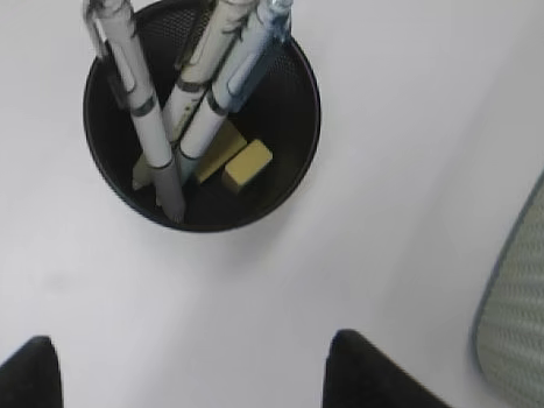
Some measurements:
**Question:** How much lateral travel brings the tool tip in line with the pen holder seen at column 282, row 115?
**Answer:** Close to 3.8 centimetres to the right.

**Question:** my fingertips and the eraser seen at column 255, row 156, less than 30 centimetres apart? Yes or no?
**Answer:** yes

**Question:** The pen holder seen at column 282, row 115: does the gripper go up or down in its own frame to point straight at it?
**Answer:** You'd move up.

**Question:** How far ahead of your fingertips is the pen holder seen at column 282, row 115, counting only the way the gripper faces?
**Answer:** Looks like 13.6 centimetres.

